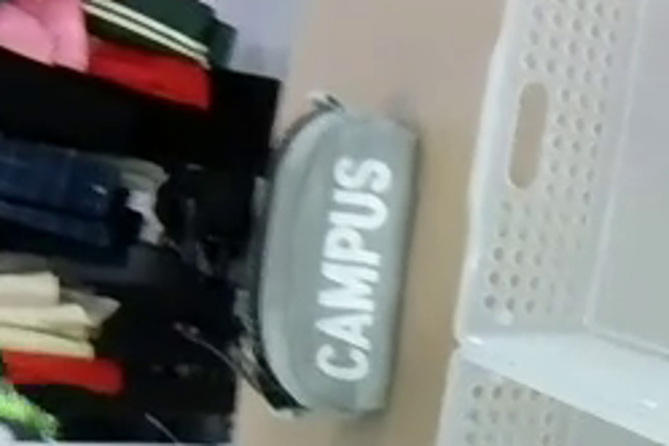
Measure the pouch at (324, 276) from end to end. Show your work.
Actual size ≈ 20.4 cm
Opposite edges: (309, 410), (344, 105)
Size in pixels = √((344 − 309)² + (410 − 105)²) = 307 px
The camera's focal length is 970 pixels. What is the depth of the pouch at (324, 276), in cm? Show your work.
Distance from the camera = focal length × actual size / size in pixels = 970 × 20.4 / 307 = 64.5 cm
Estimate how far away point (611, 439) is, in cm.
48.9
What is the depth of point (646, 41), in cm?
47.9
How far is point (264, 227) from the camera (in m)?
0.632
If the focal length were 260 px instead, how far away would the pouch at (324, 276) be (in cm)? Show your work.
Distance from the camera = focal length × actual size / size in pixels = 260 × 20.4 / 307 = 17.3 cm
